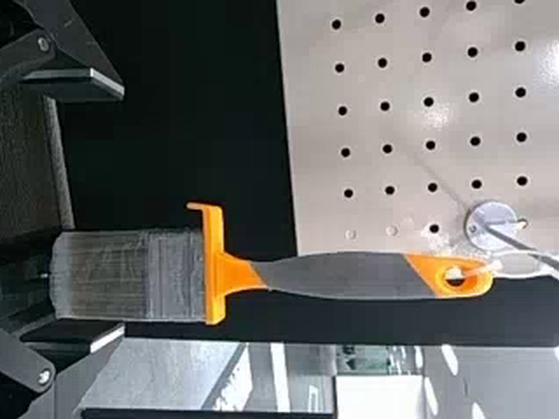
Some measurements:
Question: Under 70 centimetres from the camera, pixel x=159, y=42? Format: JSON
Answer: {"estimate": true}

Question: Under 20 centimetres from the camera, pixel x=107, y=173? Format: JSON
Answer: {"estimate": false}

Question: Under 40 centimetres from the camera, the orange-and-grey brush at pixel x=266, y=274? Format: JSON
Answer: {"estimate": true}

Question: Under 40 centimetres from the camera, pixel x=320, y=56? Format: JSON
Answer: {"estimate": true}

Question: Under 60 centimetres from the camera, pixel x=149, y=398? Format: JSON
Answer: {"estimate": false}

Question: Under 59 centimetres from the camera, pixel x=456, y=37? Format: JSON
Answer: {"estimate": true}

